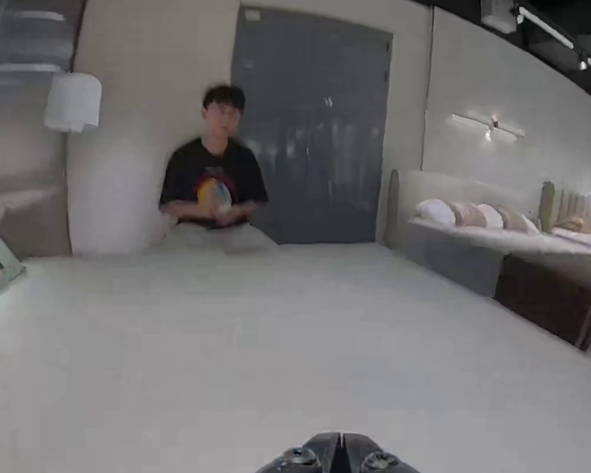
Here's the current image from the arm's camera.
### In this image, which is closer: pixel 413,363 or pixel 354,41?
Pixel 413,363

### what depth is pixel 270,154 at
2.84 meters

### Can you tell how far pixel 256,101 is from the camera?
2.73 meters

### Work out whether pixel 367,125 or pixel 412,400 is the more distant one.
Pixel 367,125

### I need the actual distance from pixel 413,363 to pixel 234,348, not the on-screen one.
0.30 meters

